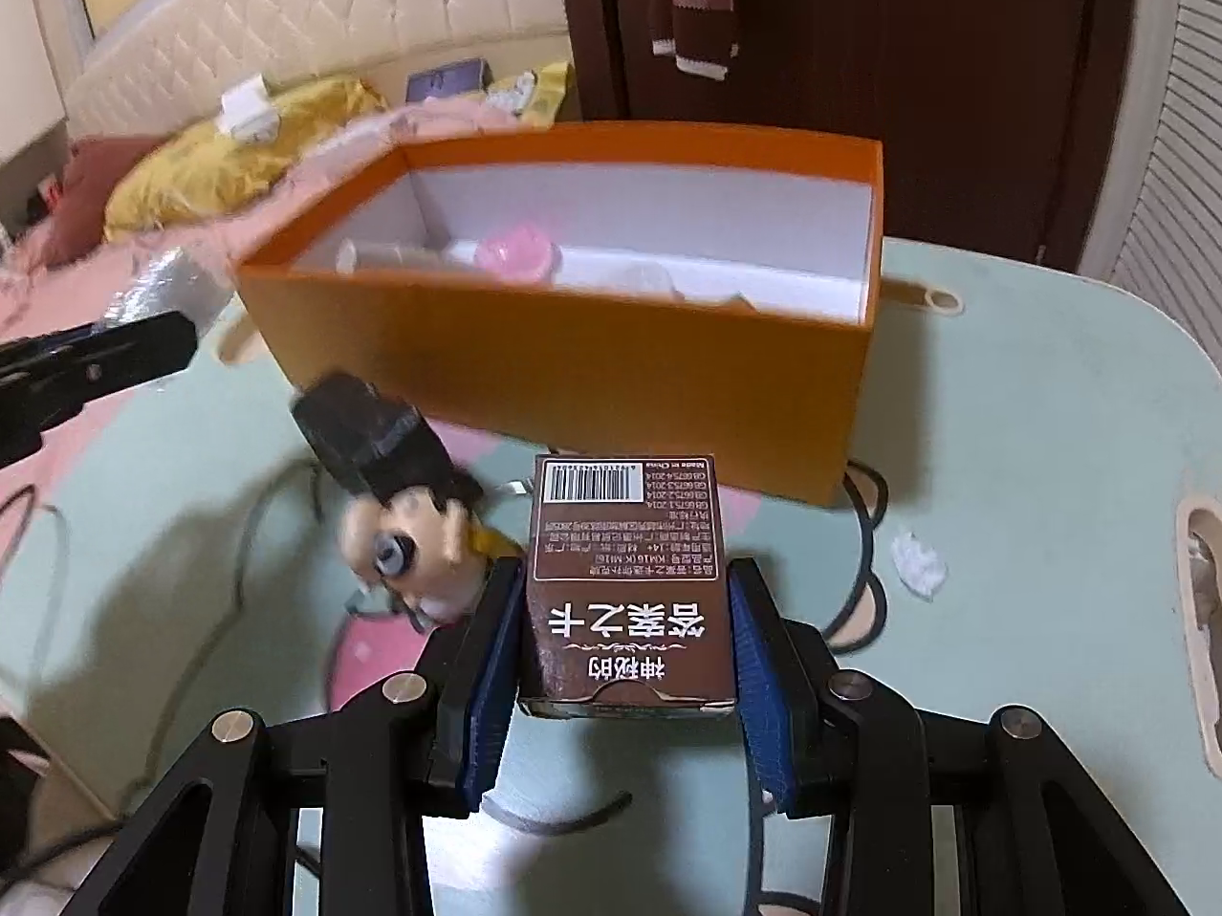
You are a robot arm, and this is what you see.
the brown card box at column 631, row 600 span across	3.8 centimeters.
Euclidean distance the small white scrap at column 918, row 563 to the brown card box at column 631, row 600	9.6 centimeters.
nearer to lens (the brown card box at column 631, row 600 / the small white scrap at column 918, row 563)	The brown card box.
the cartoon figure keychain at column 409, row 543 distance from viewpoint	14.1 centimeters.
